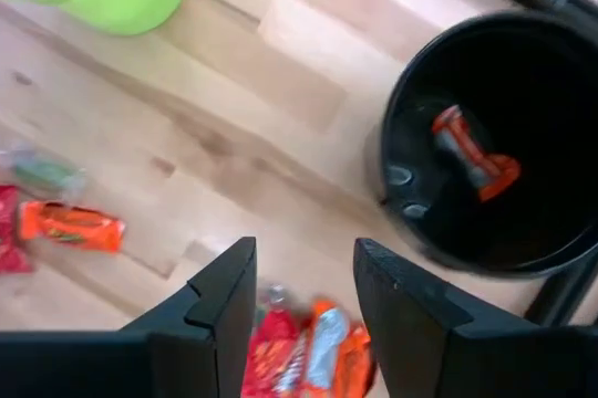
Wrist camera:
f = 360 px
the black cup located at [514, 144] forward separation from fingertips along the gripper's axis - 7 in
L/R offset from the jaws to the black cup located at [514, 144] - right by 7 in
